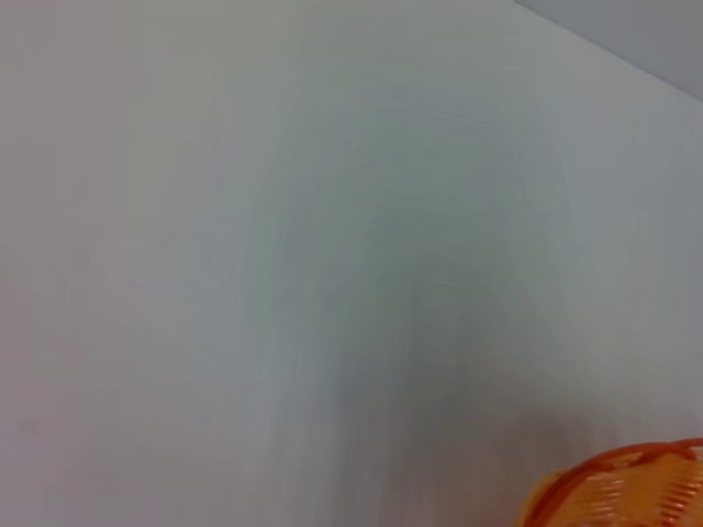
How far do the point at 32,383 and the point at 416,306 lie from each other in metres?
0.129

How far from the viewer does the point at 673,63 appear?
38.1 cm

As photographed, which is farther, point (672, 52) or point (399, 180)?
point (672, 52)

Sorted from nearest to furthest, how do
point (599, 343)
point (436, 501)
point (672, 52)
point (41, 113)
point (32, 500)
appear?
point (32, 500) < point (41, 113) < point (436, 501) < point (599, 343) < point (672, 52)

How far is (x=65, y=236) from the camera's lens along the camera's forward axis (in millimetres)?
187

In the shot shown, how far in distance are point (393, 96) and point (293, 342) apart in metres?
0.116

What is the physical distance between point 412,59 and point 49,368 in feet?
0.623

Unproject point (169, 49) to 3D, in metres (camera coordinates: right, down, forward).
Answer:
(-0.058, -0.072, 0.223)

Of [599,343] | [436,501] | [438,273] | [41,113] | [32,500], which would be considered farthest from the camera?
[599,343]

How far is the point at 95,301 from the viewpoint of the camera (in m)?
0.185

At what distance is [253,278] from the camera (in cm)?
21.3

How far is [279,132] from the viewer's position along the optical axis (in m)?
0.236

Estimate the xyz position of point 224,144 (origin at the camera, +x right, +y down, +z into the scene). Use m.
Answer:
(-0.040, -0.041, 0.223)

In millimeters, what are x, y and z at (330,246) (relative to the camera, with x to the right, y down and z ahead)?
(-5, -7, 232)

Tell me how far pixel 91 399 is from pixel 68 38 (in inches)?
4.30

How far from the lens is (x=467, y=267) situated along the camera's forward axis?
10.40 inches

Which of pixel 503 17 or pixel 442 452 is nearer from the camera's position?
pixel 442 452

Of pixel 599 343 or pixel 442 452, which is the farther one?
pixel 599 343

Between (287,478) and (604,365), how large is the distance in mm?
158

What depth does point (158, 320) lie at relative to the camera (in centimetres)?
19.3

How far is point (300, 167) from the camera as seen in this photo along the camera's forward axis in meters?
0.236

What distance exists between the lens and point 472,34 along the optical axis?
1.021 feet

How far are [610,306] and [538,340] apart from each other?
0.171 feet
